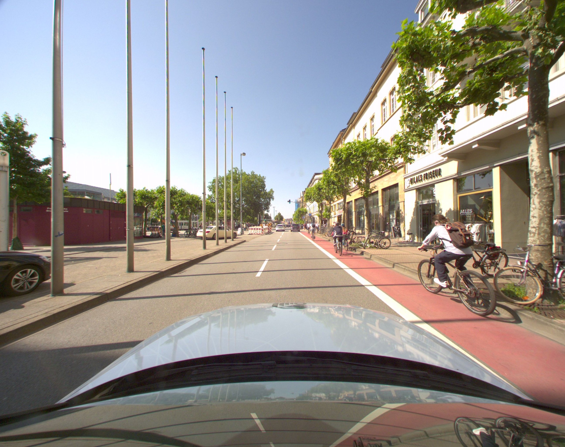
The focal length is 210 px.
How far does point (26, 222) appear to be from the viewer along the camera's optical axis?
13622 millimetres

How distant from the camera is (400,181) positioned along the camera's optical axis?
676 inches

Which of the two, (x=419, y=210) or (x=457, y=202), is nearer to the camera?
(x=457, y=202)

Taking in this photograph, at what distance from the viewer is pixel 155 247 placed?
13508mm

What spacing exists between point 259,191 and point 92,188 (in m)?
56.0

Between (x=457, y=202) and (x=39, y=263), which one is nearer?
(x=39, y=263)

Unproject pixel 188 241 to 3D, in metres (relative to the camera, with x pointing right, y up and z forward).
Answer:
(-8.65, -1.71, 18.57)

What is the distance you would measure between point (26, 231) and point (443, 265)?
72.0ft

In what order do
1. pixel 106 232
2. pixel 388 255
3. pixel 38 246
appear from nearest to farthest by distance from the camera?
pixel 388 255 < pixel 38 246 < pixel 106 232

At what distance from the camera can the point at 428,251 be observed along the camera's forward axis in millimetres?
4399

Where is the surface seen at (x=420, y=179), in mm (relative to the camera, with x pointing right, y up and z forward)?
(9331, 2938, 14696)

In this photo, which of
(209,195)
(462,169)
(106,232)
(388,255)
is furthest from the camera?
(209,195)

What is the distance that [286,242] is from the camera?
1722 centimetres

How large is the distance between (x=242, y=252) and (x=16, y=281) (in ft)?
25.6

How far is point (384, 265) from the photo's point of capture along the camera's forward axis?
7.68m

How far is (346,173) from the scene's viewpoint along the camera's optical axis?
14.9 meters

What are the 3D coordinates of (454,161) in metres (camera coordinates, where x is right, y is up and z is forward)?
(9.32, 3.31, 11.73)

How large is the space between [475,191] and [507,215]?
1876 mm

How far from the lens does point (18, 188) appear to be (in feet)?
34.8

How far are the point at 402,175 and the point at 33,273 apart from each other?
64.9 ft

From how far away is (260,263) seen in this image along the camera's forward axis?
26.5ft

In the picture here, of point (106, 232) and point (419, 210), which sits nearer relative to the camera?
point (419, 210)

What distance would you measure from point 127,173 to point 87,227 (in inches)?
547
